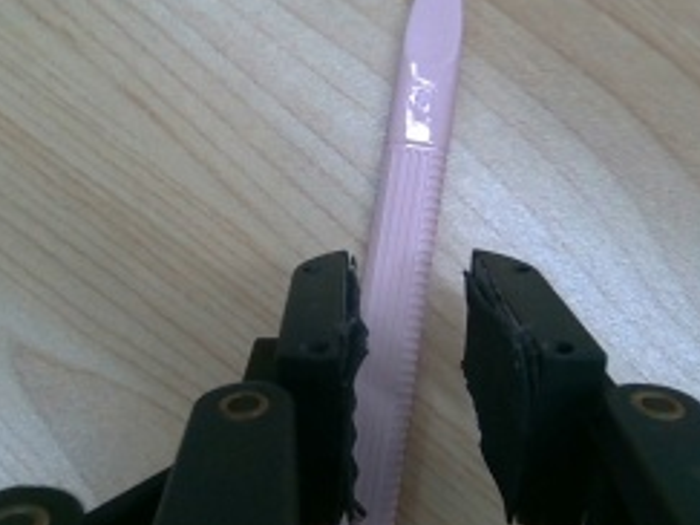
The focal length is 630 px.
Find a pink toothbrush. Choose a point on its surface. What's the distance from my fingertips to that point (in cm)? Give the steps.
Where the fingertips would meet: at (405, 304), depth: about 11.2 cm
Pink toothbrush: at (396, 255), depth: about 12.5 cm
Ahead = object depth - fingertip depth = 12.5 - 11.2 = 1.3 cm
Right of the fingertips: about -0.1 cm
Down from the fingertips: about -0.9 cm
Total distance = sqrt(ahead^2 + right^2 + down^2) = sqrt(1.3^2 + (-0.1)^2 + (-0.9)^2) = 1.6 cm
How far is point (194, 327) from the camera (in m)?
0.129
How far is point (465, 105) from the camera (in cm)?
13.1
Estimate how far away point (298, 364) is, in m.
0.072
